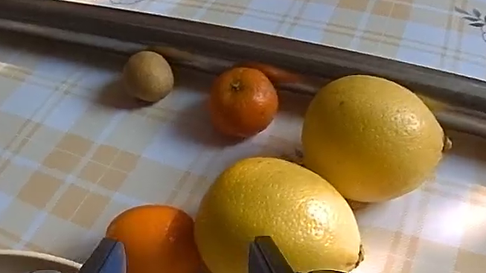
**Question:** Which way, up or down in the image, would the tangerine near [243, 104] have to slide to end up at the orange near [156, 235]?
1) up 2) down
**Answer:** 2

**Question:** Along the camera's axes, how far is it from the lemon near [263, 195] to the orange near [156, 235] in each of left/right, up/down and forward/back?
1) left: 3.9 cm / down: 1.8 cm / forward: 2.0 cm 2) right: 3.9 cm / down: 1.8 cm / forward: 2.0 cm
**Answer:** 1

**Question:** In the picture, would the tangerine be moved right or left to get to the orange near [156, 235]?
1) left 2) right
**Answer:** 1

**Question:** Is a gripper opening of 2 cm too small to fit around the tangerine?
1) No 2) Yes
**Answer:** 2

